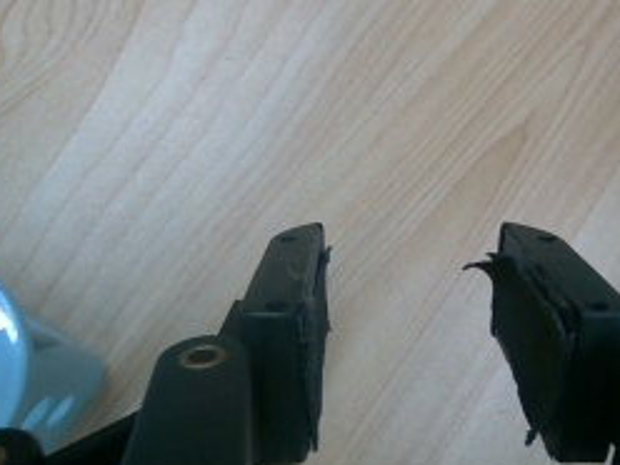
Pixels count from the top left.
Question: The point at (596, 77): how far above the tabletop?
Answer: Roughly 0.0 centimetres.

